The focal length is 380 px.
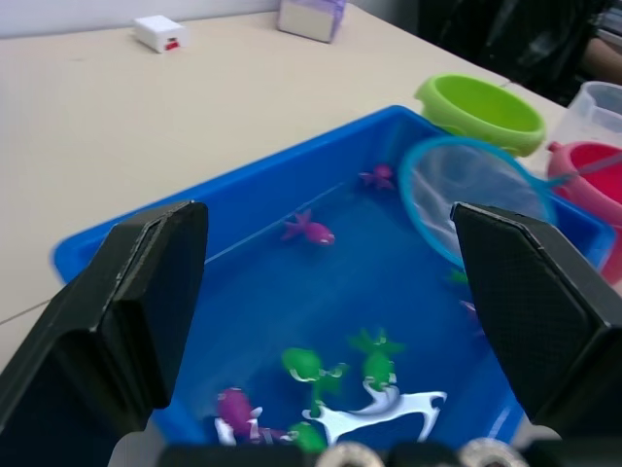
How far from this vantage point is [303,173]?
0.274 m

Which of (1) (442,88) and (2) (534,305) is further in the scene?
(1) (442,88)

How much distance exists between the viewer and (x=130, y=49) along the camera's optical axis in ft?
1.624

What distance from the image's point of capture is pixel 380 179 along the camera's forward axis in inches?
13.81

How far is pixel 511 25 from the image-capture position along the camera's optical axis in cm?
85.2

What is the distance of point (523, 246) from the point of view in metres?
0.069

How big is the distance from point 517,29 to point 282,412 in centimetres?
99.0

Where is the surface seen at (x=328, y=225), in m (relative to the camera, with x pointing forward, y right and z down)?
(0.307, 0.017, -0.004)

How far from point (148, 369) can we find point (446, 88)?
38.2cm

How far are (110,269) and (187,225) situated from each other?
22mm

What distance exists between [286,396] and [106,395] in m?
0.155

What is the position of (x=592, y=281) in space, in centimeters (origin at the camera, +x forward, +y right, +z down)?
(6.0, 4.7, 0.8)

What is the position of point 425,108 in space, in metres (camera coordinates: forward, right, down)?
(0.341, 0.108, -0.110)

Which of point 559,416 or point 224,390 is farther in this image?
point 224,390

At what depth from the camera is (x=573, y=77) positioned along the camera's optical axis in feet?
2.951

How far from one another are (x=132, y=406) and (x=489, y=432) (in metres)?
0.149

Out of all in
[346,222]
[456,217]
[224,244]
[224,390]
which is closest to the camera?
[456,217]

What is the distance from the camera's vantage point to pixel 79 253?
0.184 metres

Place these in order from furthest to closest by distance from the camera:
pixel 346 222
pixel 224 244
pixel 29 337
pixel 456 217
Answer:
pixel 346 222 → pixel 224 244 → pixel 456 217 → pixel 29 337

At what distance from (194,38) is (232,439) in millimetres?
552

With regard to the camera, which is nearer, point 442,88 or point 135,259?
point 135,259

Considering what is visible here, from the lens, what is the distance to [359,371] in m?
0.218

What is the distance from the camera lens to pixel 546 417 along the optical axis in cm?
6.7
